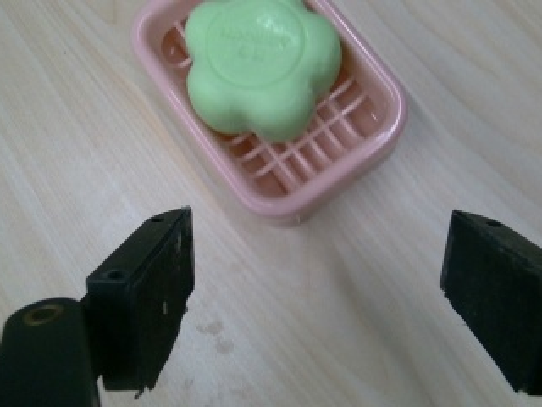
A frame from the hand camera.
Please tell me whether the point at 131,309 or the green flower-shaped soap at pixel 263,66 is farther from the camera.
green flower-shaped soap at pixel 263,66
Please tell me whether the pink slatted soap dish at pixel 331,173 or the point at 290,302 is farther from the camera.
point at 290,302
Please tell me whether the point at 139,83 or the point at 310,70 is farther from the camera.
point at 139,83
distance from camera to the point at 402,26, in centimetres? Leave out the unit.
19.0
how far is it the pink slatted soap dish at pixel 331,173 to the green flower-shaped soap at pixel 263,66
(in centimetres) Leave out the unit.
5.0
